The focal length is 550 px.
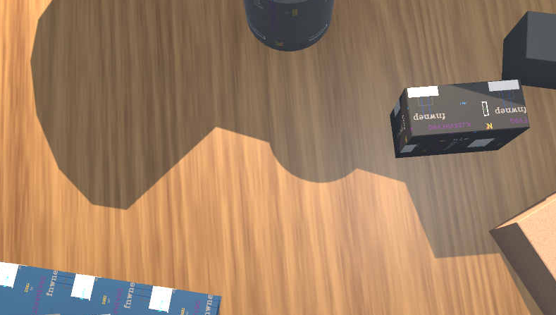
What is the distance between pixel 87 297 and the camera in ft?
1.597

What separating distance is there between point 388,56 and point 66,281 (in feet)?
1.222

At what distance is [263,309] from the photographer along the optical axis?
0.499 m

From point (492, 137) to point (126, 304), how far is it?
35.1 centimetres

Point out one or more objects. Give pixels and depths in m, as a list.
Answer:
- box (458,118): 0.461 m

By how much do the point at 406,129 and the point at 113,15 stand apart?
322 mm

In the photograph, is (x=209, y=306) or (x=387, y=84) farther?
(x=387, y=84)

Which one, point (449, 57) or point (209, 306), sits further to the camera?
point (449, 57)

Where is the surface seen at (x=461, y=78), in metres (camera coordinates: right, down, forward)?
(0.184, -0.079, 0.549)

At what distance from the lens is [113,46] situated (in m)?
0.565

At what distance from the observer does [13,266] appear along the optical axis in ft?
1.622

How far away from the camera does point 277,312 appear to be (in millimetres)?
498

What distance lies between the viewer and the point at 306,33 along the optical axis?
52.3cm

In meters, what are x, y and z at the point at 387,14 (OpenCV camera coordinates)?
(0.113, -0.148, 0.568)

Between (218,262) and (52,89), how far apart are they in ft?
0.794

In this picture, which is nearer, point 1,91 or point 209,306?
point 209,306

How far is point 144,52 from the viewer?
1.846 ft

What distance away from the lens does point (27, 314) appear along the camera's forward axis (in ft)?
1.588
